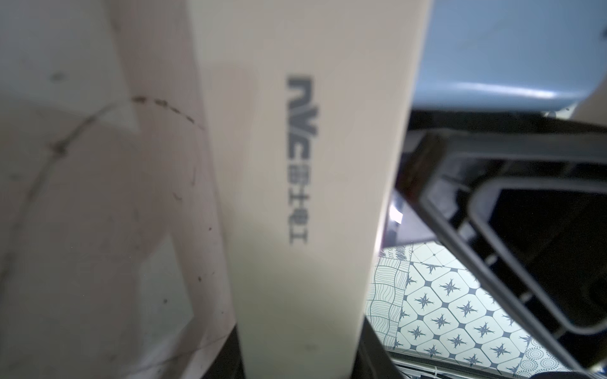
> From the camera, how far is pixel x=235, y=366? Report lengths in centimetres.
The distance between the lens and pixel x=235, y=366 is 5.7 cm.
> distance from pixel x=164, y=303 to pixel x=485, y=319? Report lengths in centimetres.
The segment joining pixel x=164, y=303 and pixel x=485, y=319 has a length of 86.0 cm.
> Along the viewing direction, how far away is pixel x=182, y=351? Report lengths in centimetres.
In camera coordinates, pixel x=182, y=351 has a depth of 7.8 cm.
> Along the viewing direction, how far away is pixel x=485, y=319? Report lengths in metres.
The camera sees pixel x=485, y=319 at a depth of 0.632 m.
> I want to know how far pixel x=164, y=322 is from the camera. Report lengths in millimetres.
The range from the camera to pixel x=164, y=322 is 68 mm.
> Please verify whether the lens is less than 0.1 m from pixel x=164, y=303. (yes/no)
yes
